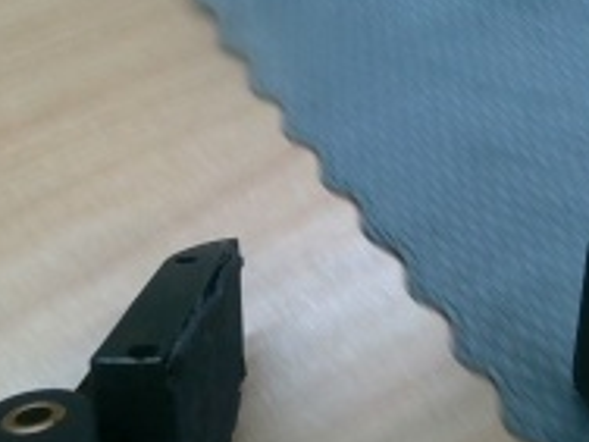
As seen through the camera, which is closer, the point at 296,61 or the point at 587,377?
the point at 587,377

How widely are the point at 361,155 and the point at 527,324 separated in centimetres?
4.4

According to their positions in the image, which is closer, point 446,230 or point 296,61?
point 446,230

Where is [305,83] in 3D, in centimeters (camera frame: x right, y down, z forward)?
(0.3, -2.8, 14.0)

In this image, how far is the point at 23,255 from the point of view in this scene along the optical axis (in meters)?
0.120

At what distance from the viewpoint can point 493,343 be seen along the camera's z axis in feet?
0.358

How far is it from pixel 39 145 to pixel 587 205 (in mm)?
104

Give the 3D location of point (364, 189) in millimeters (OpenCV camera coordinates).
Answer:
(13, -6, 126)

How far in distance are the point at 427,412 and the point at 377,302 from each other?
0.80 inches

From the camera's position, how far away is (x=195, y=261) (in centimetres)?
8.8

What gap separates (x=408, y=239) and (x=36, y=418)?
72 mm

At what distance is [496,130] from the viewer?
13.3 cm

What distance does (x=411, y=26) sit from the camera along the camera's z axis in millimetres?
149

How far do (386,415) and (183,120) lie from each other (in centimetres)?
6.9

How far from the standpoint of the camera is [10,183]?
129mm

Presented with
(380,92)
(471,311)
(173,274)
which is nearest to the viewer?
(173,274)

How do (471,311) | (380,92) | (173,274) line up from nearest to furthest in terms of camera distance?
(173,274)
(471,311)
(380,92)

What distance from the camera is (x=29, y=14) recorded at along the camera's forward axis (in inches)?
6.02

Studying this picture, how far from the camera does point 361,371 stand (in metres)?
0.108

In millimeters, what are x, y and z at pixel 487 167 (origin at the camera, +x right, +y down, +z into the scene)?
(37, -10, 128)

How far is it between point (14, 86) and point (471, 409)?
4.25 inches

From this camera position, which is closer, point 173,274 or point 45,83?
point 173,274

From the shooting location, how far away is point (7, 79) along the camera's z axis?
0.143 metres
